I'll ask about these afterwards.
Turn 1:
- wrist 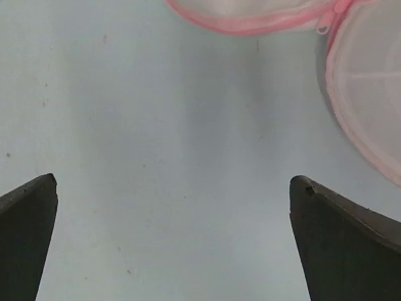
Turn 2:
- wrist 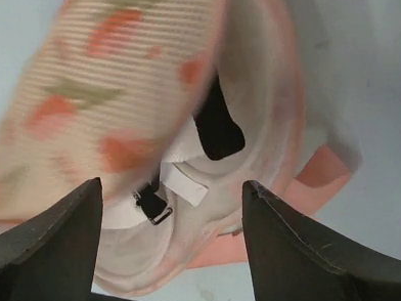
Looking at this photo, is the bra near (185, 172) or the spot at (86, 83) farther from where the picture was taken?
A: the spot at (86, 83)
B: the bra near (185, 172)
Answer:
B
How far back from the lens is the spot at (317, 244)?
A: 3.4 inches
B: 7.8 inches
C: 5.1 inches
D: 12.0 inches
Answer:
A
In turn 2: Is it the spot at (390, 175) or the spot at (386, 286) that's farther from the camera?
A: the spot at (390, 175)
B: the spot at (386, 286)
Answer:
A
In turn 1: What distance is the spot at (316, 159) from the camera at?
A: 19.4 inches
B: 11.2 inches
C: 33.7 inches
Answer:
B
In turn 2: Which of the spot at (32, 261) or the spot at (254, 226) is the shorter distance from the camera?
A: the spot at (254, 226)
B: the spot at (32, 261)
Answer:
B
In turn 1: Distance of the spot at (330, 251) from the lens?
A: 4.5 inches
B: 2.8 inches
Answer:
A
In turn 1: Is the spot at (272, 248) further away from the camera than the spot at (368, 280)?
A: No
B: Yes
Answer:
B
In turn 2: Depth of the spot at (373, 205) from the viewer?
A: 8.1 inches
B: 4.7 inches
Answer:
A
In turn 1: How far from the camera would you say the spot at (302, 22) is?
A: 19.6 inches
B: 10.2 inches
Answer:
B
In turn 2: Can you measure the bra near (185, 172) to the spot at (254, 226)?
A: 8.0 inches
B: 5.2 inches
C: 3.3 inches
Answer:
B
